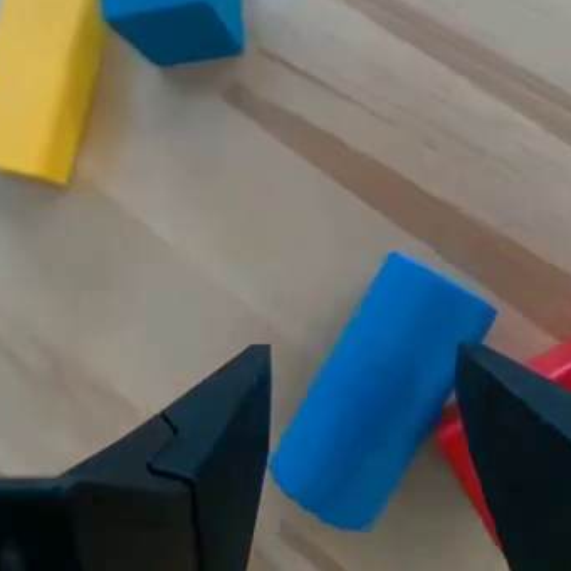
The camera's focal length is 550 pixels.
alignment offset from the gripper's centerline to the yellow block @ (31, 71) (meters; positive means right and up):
[-0.097, 0.055]
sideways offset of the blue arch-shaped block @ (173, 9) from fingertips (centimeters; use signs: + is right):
-4.8
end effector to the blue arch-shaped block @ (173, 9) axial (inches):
2.4
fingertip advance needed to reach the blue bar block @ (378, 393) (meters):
0.012
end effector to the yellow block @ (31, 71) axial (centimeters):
7.6
